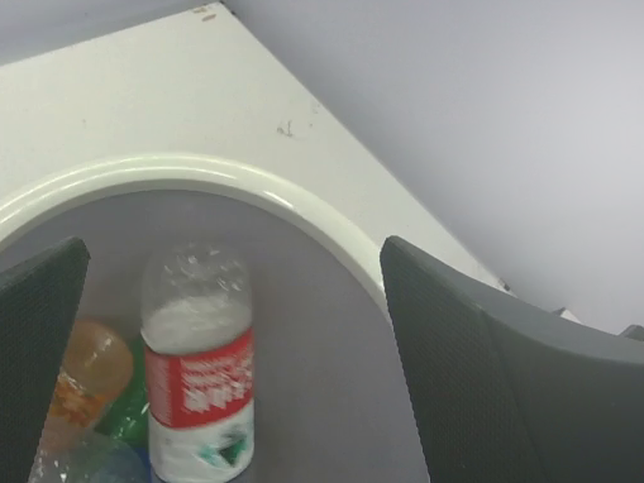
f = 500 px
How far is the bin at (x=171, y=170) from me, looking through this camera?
26.2 cm
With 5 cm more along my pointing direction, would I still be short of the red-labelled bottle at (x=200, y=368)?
No
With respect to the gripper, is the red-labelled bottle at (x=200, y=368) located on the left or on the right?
Left
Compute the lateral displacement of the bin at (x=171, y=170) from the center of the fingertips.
Left: 3.5 cm
